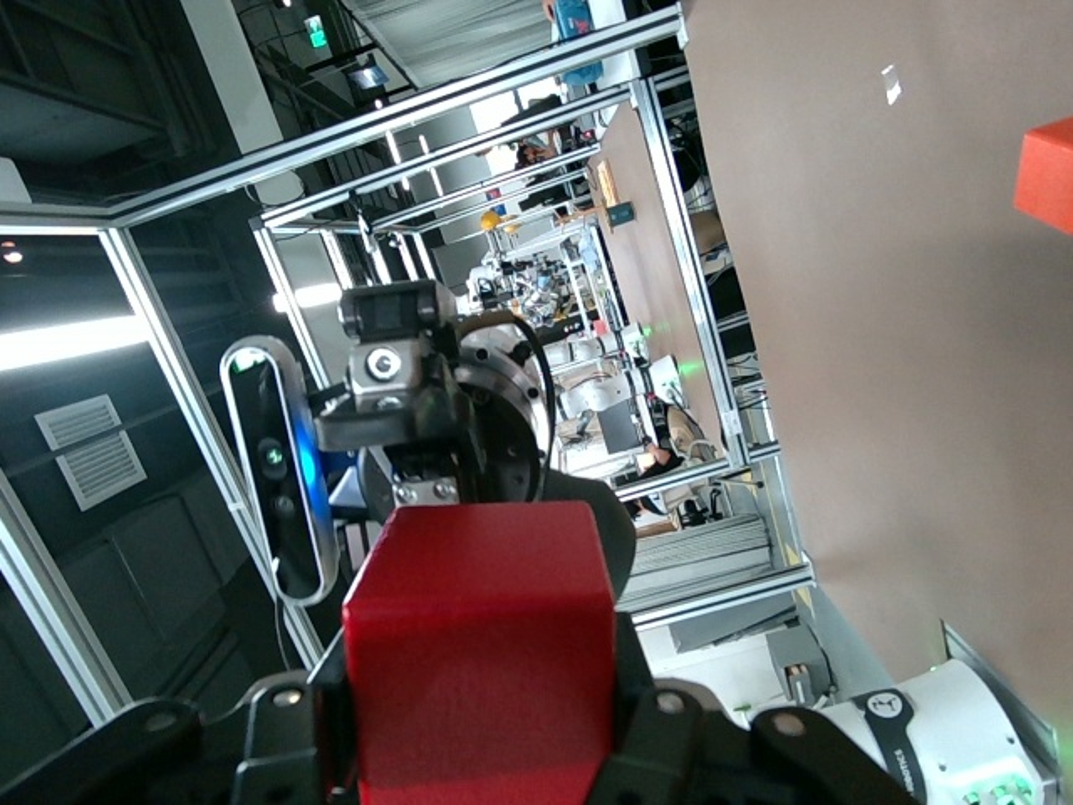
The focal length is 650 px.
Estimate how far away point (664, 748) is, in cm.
10.1
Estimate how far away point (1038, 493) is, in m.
0.557
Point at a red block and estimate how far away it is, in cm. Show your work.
Location: (478, 611)
Endpoints: (347, 654), (612, 654)
Size in pixels = 612 − 347 = 265 px
Physical size ≈ 4.9 cm
Distance = focal length × physical size / size in pixels = 650 × 4.9 / 265 = 12.0 cm
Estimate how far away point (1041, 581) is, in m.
0.593
